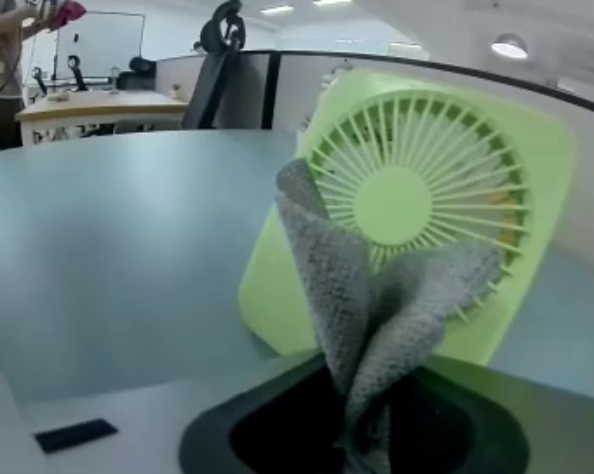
How far would I have to move to get from the spot at <316, 148> to the spot at <265, 88> in a straight line?
a: 0.25 m
b: 0.45 m
c: 0.14 m
d: 0.79 m
d: 0.79 m
How far would I have to move to get from the spot at <175, 21> to the spot at <305, 33> in a straight line?
a: 5.12 m
b: 3.07 m
b: 3.07 m
How far would I have to move to get from the spot at <344, 98> to the spot at <147, 264> in a straight line?
a: 0.20 m
b: 0.32 m
a: 0.20 m
The spot at <230, 352> closer than 0.08 m to the lens?
a: No
b: Yes
a: No
Need the closer of the spot at <305, 33> and the spot at <147, 264> to the camera.
a: the spot at <305, 33>
b: the spot at <147, 264>
b: the spot at <147, 264>
